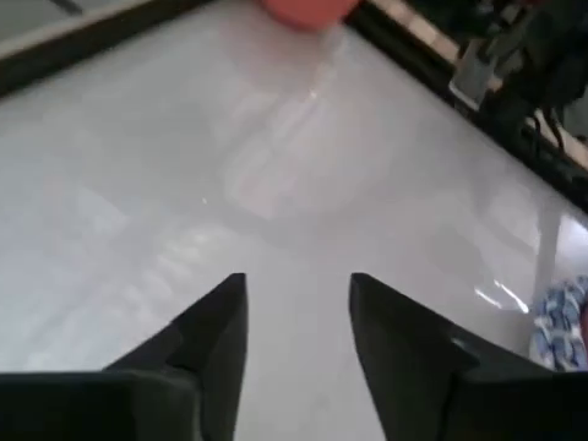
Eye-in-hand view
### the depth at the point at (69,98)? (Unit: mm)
293 millimetres from the camera.

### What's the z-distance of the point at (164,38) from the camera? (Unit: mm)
Close to 382 millimetres.

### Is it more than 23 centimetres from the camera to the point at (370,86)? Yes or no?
Yes.

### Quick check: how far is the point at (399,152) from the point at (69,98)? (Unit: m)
About 0.338 metres, straight-line.

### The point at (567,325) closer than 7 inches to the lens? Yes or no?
No.

